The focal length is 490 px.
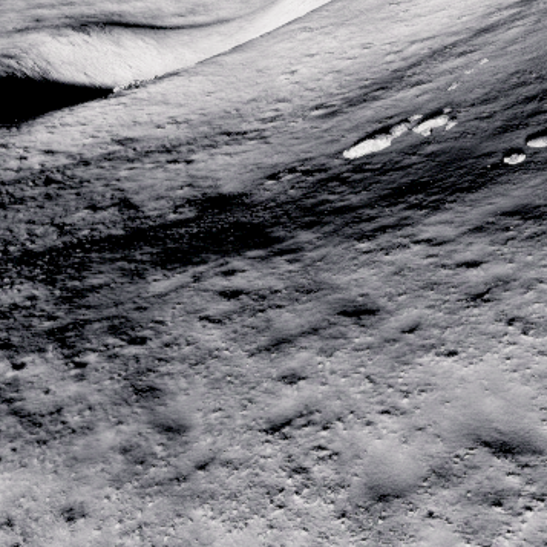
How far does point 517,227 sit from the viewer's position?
9.75 m

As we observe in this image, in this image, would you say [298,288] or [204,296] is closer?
[298,288]

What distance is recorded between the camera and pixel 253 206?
1884cm

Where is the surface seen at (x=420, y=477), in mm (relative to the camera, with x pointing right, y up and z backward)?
(1951, -2655, -6486)

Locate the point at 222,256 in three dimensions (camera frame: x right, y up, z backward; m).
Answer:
(-1.51, 0.56, -15.33)

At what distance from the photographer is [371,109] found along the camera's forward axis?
82.3ft

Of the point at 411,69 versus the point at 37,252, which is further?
the point at 411,69

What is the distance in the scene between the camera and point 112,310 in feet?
49.2

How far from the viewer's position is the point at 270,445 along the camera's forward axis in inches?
318

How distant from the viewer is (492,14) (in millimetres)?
29290

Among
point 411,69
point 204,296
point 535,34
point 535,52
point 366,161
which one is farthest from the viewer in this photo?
point 411,69

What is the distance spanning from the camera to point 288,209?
55.5 ft

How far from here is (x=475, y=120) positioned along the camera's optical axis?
16794 millimetres

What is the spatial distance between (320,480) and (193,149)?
27811 millimetres

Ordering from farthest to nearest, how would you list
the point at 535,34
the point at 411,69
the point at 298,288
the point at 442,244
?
the point at 411,69 → the point at 535,34 → the point at 298,288 → the point at 442,244

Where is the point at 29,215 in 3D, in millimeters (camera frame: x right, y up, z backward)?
(-13170, 3279, -27836)

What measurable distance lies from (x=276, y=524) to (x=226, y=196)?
53.2 feet

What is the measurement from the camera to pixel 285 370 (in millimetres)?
9377

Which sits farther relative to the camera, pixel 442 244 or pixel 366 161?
pixel 366 161

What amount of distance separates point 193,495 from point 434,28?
35108 mm

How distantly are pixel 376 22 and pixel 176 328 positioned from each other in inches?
1490

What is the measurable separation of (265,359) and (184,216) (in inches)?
480

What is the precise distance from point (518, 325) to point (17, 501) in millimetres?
9273
